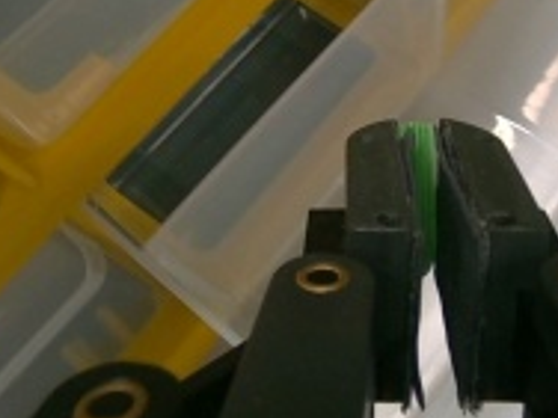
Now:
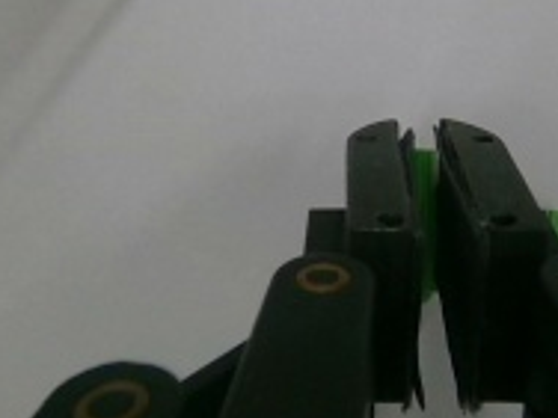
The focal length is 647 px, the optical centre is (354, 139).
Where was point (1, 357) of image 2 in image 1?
out of view
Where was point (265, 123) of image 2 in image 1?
out of view
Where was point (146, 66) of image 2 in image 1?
out of view
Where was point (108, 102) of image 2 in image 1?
out of view
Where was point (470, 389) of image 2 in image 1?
on the gripper
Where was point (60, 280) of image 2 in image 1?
out of view
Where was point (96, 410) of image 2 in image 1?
on the gripper
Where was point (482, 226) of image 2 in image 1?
on the gripper
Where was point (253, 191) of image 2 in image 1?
out of view
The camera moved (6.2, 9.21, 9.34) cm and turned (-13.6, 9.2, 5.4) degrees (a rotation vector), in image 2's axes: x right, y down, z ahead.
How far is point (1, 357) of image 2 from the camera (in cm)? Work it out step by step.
In image 1: out of view, so can't triangulate
Estimated depth ≈ 12.0 cm
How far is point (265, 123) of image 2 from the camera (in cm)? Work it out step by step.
In image 1: out of view, so can't triangulate
Estimated depth ≈ 13.0 cm
